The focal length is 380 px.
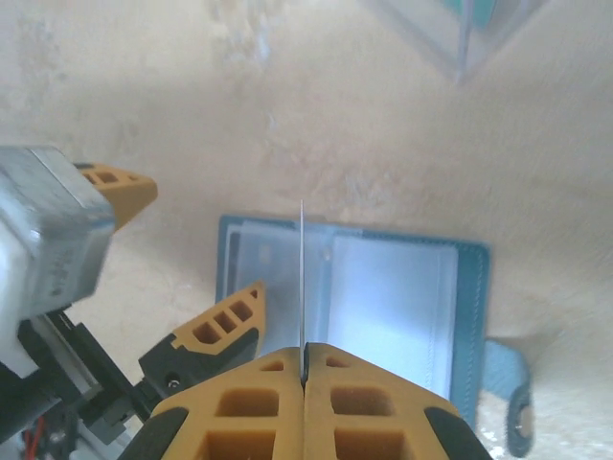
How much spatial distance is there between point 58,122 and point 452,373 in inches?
16.42

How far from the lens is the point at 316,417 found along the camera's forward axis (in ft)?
0.20

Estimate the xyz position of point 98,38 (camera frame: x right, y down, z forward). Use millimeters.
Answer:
(-185, -169, 335)

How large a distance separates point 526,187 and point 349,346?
112mm

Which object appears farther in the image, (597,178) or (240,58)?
(240,58)

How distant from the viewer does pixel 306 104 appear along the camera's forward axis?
0.21 meters

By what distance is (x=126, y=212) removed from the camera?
23.3cm

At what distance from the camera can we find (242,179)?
0.24m

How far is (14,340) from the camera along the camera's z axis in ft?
0.45

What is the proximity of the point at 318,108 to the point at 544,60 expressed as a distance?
0.344 ft

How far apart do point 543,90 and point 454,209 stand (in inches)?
2.24

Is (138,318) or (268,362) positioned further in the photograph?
(138,318)

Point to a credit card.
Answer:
[302,278]

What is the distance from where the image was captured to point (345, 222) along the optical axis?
0.648ft

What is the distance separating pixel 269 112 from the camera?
0.23 meters

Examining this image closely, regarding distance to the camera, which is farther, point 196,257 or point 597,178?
point 196,257

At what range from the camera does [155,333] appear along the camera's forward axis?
0.29 metres

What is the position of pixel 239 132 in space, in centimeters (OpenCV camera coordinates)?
(-4.1, -6.0, 23.9)
